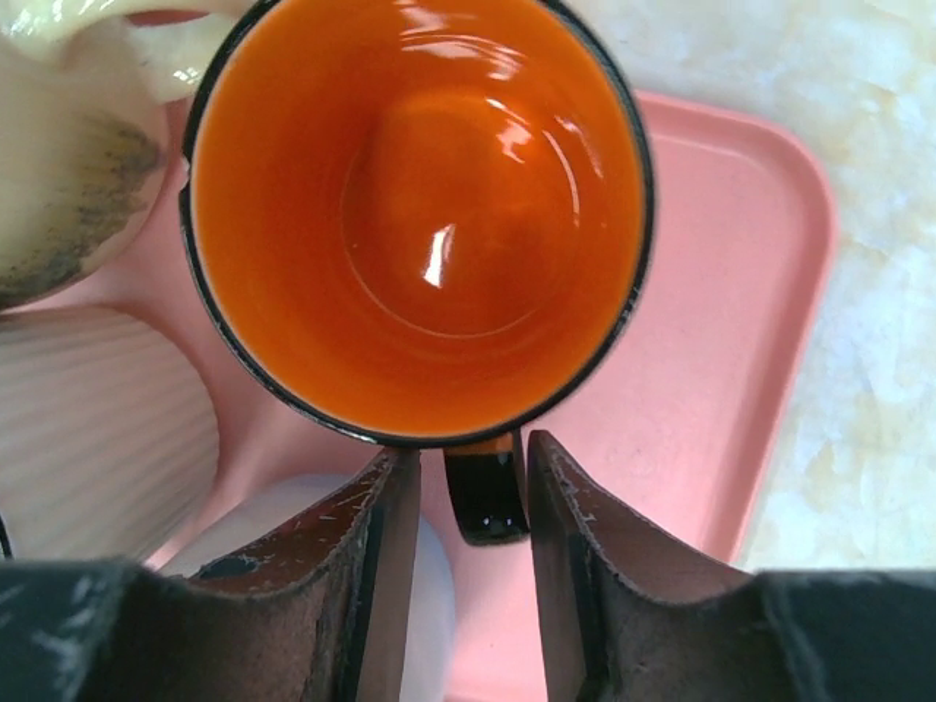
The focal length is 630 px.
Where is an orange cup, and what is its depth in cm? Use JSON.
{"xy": [419, 193], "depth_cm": 15.5}
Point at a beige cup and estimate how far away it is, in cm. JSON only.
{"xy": [22, 87], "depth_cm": 12.6}
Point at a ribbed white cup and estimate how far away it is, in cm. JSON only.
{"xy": [53, 401], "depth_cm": 14.6}
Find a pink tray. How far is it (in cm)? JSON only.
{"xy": [664, 427], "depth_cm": 20.6}
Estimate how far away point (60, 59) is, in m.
0.132
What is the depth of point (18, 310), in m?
0.185
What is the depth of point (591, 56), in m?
0.104
